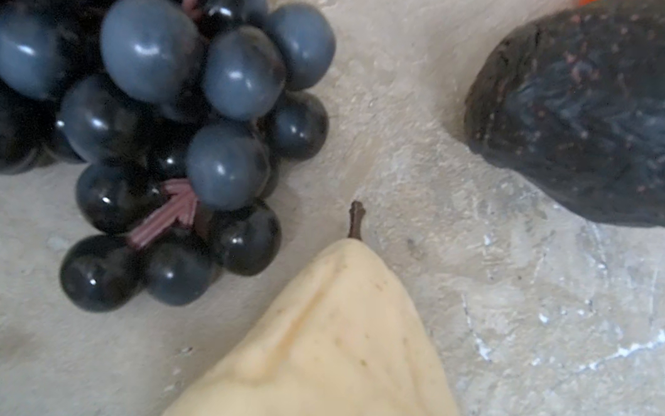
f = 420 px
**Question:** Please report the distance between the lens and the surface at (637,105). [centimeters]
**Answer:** Approx. 10.2 cm

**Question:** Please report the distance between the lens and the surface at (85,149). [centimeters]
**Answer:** Approx. 8.4 cm

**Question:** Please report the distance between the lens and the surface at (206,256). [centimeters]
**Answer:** Approx. 10.2 cm

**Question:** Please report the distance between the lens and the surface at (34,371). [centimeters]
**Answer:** Approx. 10.0 cm

